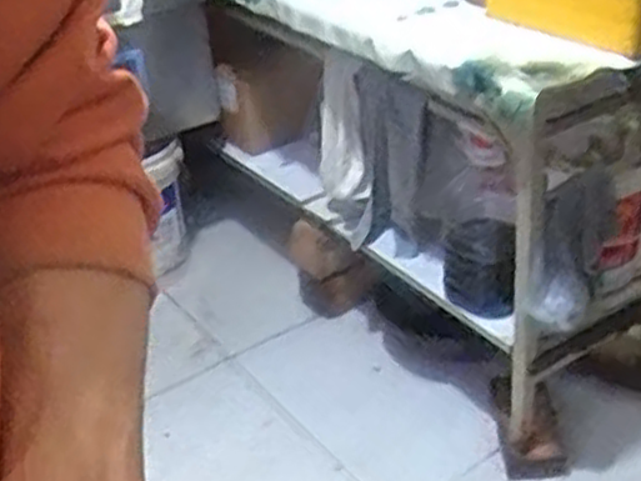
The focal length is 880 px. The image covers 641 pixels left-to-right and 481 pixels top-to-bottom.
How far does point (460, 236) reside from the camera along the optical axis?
5.482ft

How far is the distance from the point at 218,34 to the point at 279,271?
60.7 centimetres

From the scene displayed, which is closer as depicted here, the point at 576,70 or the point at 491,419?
the point at 576,70

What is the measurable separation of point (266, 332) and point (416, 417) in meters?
0.47

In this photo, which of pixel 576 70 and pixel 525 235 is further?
pixel 525 235

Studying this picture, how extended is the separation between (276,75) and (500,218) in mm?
788

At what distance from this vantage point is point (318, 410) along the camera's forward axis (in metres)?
2.10

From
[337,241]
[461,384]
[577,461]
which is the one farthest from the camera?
[337,241]

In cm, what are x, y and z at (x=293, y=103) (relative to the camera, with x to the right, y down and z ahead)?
(-6.5, -32.7, 209.3)

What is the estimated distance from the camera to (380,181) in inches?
72.07

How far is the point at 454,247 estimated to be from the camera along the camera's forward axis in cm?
168.9

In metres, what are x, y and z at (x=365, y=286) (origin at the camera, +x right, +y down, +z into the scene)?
(0.106, 0.109, 2.080)

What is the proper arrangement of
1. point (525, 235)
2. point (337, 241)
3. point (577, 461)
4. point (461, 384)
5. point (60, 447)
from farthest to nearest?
point (337, 241), point (461, 384), point (577, 461), point (525, 235), point (60, 447)

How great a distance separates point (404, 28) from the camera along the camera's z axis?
5.117 ft

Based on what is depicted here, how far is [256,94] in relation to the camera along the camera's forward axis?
215.1 cm

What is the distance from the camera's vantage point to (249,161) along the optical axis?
2236 mm

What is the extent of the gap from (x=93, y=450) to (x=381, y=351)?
1755 millimetres

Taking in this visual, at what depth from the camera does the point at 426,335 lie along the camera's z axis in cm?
196.7

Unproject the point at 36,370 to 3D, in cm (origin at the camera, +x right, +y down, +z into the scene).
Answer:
(-9.6, 4.4, 31.0)

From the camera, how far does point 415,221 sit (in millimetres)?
1778

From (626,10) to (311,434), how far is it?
40.77 inches

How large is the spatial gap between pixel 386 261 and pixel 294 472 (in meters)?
0.48
